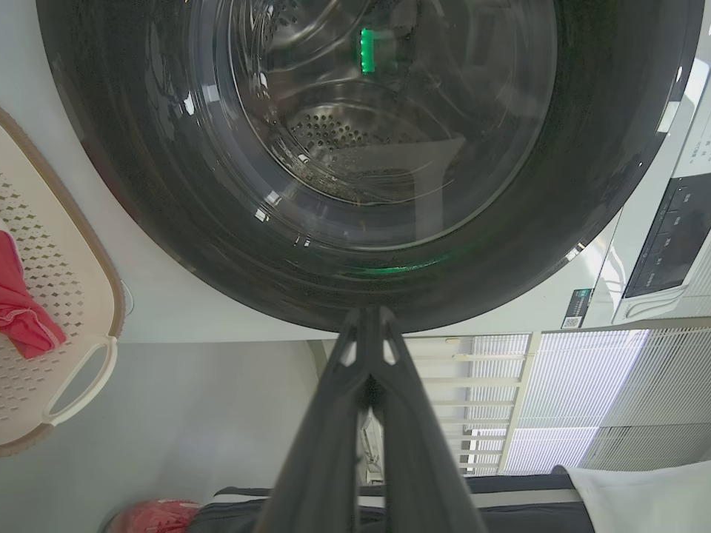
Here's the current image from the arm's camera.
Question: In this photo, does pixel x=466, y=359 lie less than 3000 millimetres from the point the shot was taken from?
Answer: yes

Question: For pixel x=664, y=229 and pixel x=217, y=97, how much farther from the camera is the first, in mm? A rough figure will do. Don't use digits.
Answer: ninety-two millimetres

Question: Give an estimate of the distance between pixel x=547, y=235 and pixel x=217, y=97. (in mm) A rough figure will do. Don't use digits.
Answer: three hundred thirty-eight millimetres

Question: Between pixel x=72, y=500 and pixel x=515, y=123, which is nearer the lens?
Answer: pixel x=515, y=123

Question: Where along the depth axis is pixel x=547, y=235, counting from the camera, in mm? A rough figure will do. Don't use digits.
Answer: three hundred thirty-six millimetres

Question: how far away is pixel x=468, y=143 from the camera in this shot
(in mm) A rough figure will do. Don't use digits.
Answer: three hundred fifty-nine millimetres

